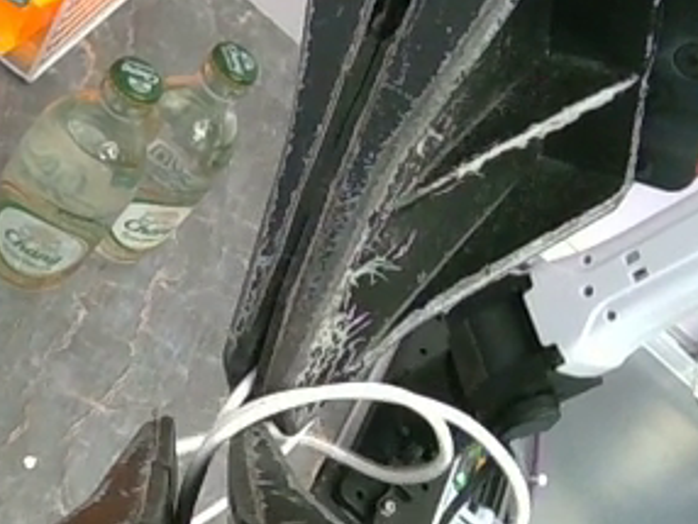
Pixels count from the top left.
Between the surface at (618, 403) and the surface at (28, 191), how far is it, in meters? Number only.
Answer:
0.550
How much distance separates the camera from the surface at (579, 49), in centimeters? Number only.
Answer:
16.5
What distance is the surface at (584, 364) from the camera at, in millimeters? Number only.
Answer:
553
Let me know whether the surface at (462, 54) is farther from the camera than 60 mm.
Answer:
Yes
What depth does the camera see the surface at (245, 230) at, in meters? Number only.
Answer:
0.681
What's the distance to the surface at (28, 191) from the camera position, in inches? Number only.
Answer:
18.6
